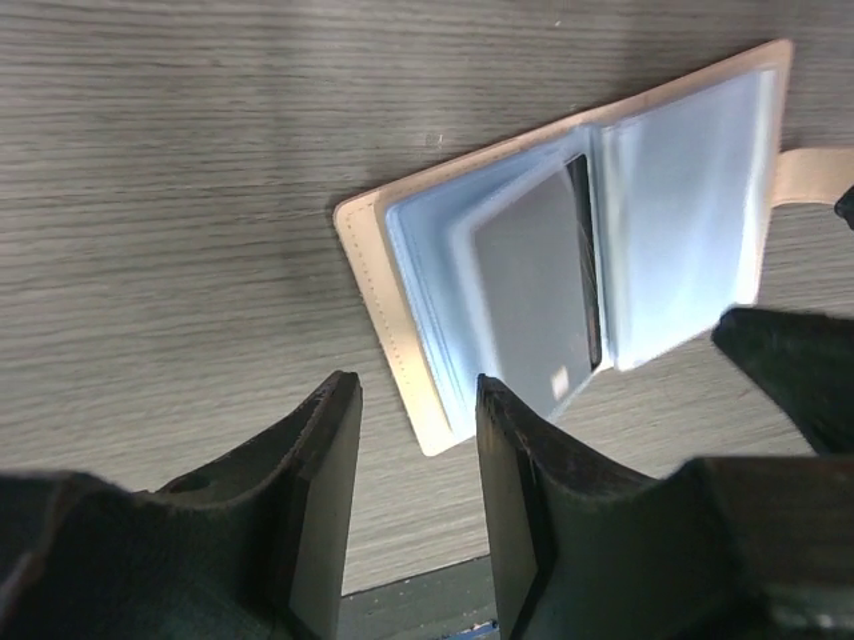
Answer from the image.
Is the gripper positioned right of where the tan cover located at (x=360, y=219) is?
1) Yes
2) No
1

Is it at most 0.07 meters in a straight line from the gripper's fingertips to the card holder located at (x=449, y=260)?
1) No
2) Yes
2

